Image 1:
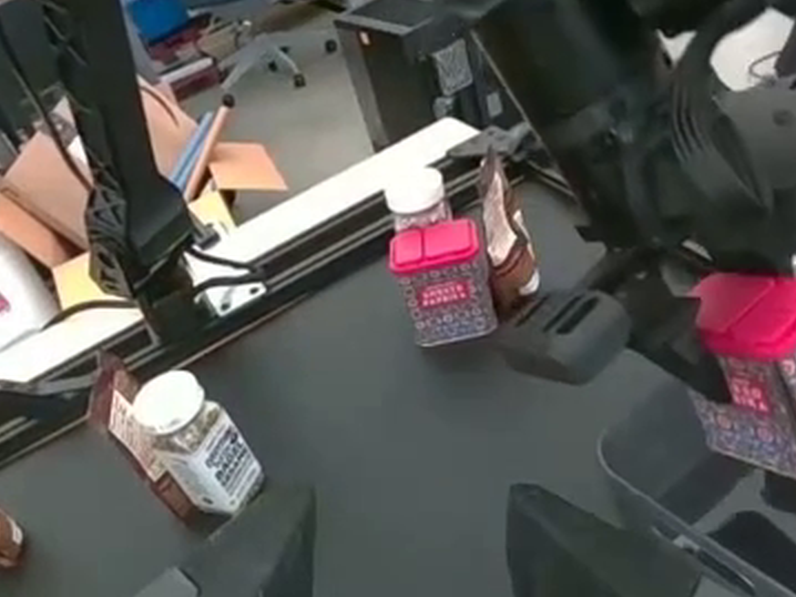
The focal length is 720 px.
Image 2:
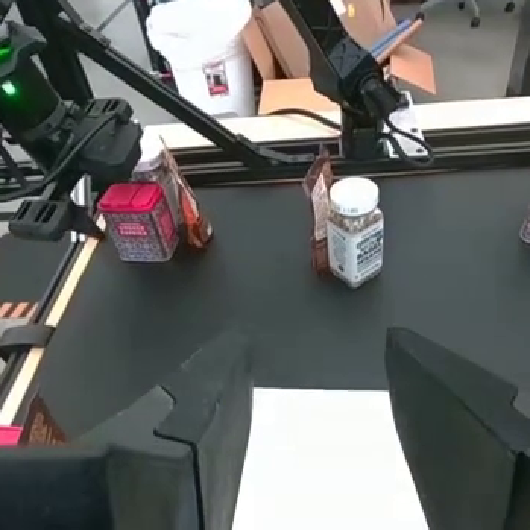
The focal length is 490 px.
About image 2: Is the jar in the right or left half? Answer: right
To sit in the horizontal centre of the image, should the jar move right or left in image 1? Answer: right
